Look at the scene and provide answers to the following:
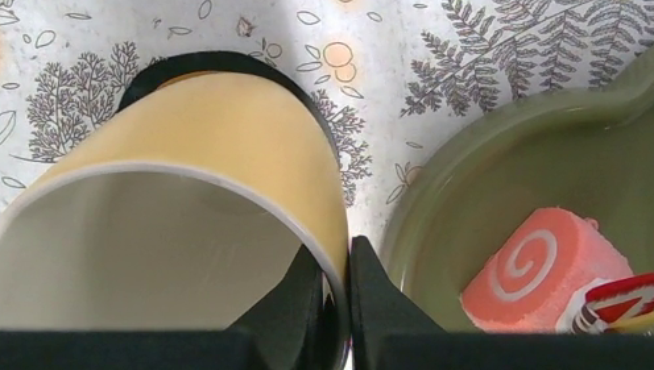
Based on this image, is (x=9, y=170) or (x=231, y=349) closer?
(x=231, y=349)

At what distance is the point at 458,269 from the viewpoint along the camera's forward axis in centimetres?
23.9

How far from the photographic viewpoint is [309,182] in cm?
13.3

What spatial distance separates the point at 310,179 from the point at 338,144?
9.6 cm

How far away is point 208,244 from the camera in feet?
0.571

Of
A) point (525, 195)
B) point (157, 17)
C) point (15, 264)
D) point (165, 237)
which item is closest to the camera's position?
point (15, 264)

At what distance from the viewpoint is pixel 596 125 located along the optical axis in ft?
0.730

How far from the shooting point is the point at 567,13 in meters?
0.223

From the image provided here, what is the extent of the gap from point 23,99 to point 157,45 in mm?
55

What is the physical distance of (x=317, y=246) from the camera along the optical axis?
0.113 meters

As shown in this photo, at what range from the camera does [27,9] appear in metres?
0.209

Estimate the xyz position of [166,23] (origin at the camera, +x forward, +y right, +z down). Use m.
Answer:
(0.213, -0.060, -0.061)

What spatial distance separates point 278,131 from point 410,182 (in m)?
0.105

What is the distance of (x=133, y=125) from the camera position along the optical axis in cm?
12.6

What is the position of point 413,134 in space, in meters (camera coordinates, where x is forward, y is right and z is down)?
(0.230, 0.035, -0.020)

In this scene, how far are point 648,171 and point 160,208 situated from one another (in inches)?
7.88

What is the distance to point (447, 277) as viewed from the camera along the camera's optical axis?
23.8 centimetres

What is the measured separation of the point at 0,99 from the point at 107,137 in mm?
122

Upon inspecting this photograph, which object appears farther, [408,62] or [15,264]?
[408,62]

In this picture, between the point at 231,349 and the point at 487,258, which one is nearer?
the point at 231,349

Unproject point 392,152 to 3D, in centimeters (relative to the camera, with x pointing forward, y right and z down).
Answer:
(23.1, 2.7, -1.4)

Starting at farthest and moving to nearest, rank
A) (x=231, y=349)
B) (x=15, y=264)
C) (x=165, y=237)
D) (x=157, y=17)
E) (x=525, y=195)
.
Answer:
(x=525, y=195) → (x=157, y=17) → (x=165, y=237) → (x=15, y=264) → (x=231, y=349)

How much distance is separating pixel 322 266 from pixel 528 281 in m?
0.128
